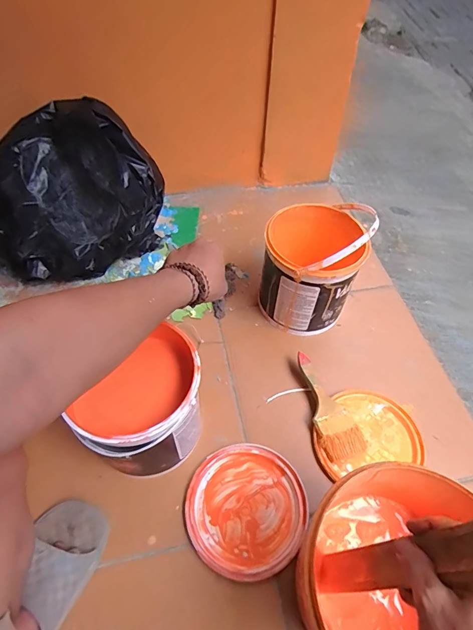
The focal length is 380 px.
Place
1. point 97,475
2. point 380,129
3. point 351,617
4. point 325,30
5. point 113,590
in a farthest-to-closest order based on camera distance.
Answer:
point 380,129 → point 325,30 → point 97,475 → point 113,590 → point 351,617

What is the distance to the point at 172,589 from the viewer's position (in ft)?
1.689

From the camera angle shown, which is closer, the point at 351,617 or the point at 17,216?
the point at 351,617

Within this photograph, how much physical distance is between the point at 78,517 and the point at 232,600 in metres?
0.241

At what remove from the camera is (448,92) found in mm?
1997

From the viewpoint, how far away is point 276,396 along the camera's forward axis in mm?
674

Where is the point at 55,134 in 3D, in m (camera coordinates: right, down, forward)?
(-0.333, -0.333, 0.703)

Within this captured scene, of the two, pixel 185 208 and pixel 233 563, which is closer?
pixel 233 563

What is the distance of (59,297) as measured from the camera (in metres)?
0.277

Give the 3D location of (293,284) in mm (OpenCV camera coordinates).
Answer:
(99, -53, 660)

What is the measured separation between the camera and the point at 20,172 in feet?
2.245

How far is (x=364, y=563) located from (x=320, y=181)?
933 mm

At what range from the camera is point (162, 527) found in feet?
1.805

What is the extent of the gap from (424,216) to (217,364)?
2.715ft

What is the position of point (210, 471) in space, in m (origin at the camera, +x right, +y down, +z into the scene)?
(-0.040, 0.244, 0.594)

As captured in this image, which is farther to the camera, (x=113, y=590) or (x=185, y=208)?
(x=185, y=208)

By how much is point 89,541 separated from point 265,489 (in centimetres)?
25.9

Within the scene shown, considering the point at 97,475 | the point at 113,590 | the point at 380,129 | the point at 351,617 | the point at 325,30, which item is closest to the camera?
the point at 351,617

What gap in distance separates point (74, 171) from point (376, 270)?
2.192 ft

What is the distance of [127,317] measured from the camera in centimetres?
31.7

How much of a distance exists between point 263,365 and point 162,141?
55.2 centimetres

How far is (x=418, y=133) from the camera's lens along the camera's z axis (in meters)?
1.513

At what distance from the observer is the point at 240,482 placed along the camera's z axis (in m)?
0.588
